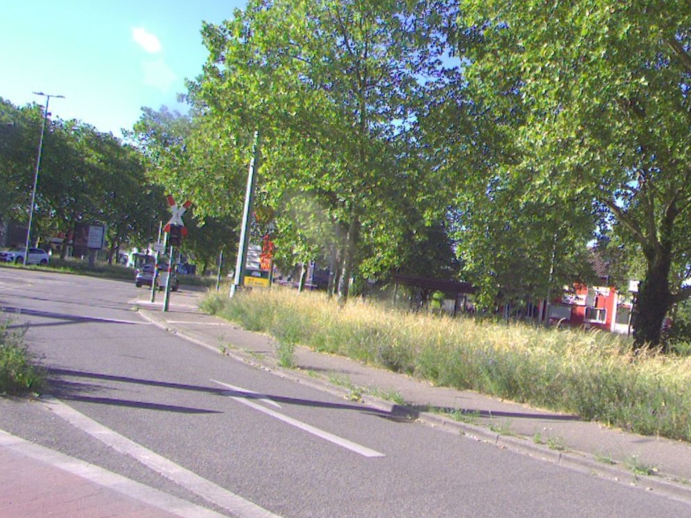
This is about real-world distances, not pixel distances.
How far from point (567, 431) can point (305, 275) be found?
2212 inches

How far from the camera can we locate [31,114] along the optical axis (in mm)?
84982

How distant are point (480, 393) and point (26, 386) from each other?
6.86 metres

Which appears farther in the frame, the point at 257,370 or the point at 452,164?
the point at 452,164

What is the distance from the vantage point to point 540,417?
1002 cm

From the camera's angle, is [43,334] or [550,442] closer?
[550,442]

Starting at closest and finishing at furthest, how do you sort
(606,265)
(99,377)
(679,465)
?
(679,465), (99,377), (606,265)

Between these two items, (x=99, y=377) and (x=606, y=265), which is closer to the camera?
(x=99, y=377)

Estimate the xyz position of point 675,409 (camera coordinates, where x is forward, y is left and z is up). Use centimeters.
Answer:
(909, -468, -205)

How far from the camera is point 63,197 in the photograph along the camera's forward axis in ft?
280

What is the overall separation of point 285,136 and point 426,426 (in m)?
12.9

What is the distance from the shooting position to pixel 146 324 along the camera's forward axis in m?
21.5

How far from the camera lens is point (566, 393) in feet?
35.2

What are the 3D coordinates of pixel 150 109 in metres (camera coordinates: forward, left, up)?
(52.60, 13.24, 9.95)

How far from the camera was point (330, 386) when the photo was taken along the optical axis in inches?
467

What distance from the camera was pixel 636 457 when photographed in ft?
22.7

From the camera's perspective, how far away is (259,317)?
21285 millimetres

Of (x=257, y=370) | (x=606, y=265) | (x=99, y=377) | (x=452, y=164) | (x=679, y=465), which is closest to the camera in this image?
(x=679, y=465)

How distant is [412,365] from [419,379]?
0.57 metres

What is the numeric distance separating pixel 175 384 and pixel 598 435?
613 centimetres

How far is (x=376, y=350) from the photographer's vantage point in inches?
575

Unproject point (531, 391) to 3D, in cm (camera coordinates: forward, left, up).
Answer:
(1109, -310, -212)

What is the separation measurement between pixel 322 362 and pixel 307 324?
3566mm
